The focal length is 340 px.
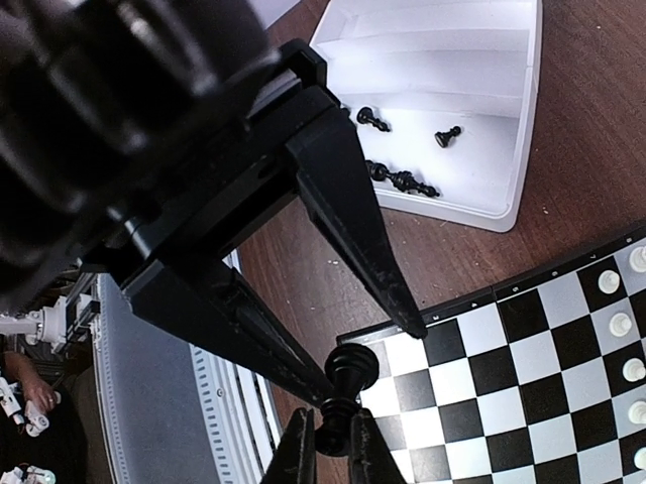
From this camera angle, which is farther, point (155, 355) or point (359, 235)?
point (155, 355)

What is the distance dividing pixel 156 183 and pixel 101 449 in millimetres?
860

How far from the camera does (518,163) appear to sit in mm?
214

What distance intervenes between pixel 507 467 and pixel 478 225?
0.188 m

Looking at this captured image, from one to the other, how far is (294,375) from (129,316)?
1.953ft

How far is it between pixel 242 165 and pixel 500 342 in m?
0.216

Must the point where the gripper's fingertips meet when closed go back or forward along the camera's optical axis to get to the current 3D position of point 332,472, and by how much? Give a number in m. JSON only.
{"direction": "back", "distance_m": 0.031}

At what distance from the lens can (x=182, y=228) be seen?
0.291 ft

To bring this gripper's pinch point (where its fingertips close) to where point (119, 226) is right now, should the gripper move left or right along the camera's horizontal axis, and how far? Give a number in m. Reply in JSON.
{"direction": "left", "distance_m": 0.064}

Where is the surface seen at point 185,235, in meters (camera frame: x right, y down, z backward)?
(-0.041, -0.001, -0.094)

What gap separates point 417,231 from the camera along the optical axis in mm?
293

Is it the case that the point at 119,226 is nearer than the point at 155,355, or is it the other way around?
the point at 119,226

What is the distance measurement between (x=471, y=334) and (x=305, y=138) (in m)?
0.204

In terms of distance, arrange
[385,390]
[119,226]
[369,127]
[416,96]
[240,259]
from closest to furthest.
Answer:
[119,226]
[385,390]
[416,96]
[369,127]
[240,259]

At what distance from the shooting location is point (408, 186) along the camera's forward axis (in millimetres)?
291

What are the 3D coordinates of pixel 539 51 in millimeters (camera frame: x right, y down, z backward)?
(196, -174, -243)

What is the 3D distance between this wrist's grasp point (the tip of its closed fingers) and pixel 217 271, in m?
0.067

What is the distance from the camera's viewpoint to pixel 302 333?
0.338 meters

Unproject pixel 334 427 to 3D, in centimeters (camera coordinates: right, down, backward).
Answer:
(0.2, 4.8, -7.9)

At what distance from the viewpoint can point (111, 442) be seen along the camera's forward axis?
543mm

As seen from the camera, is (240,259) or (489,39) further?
(240,259)

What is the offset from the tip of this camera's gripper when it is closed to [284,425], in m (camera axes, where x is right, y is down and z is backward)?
(-0.048, 0.141, -0.231)

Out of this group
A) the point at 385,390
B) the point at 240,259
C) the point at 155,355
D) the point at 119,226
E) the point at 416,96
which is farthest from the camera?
the point at 155,355

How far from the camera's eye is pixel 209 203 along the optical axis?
0.288 feet

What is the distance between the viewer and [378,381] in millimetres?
263

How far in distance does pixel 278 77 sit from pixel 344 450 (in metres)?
0.104

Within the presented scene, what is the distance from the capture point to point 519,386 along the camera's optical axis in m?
0.200
